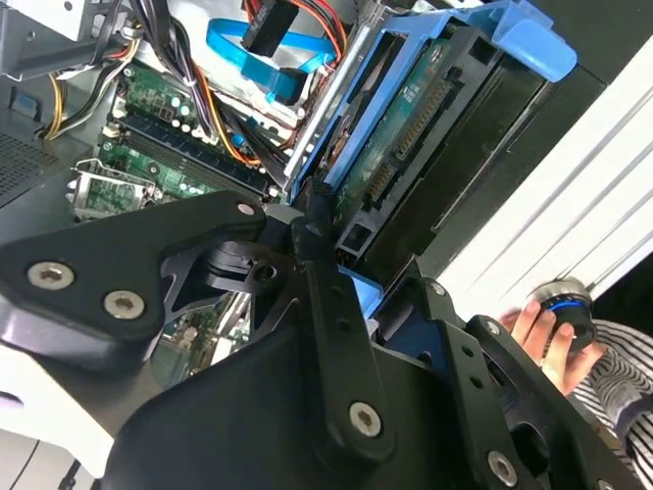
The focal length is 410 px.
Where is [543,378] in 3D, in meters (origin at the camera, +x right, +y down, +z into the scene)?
(0.058, 0.036, 0.107)

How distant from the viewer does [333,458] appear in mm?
61

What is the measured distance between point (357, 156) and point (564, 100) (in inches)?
4.24

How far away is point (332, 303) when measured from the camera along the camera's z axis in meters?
0.089

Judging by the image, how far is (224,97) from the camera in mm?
302

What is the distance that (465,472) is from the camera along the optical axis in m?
0.068

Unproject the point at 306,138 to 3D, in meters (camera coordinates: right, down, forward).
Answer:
(-0.010, -0.057, 0.222)

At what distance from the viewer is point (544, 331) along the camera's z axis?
0.430 metres

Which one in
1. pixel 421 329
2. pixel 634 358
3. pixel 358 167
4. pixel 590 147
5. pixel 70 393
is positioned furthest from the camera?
pixel 634 358

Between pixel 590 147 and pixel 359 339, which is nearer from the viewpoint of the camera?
pixel 359 339

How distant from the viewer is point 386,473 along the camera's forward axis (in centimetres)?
6.5

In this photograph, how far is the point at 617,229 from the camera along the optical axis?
1.350 feet

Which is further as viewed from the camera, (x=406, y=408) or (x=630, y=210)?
(x=630, y=210)

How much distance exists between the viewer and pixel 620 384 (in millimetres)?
696

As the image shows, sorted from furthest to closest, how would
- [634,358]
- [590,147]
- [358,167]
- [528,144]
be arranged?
[634,358]
[590,147]
[528,144]
[358,167]

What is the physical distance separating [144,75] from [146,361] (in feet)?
1.072

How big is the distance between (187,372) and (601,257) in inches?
17.96

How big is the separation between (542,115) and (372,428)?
17.5 centimetres

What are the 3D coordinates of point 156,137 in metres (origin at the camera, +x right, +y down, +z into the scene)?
(-0.138, -0.086, 0.329)

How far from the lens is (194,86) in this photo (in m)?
0.279

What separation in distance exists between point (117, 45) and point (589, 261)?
48.9 cm

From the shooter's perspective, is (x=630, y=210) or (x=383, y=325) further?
(x=630, y=210)

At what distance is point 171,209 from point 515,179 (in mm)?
170
